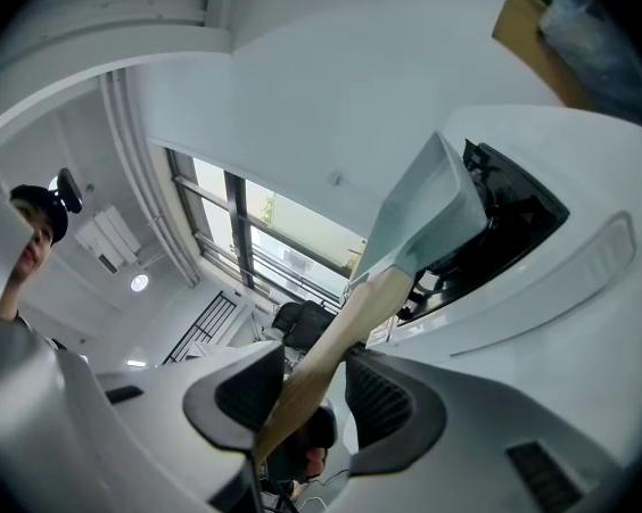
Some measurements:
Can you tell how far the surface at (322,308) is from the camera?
1.40 meters
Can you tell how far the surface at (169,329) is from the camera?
4.05 meters
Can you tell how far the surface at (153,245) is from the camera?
3.59 meters
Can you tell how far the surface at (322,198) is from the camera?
1.46 meters
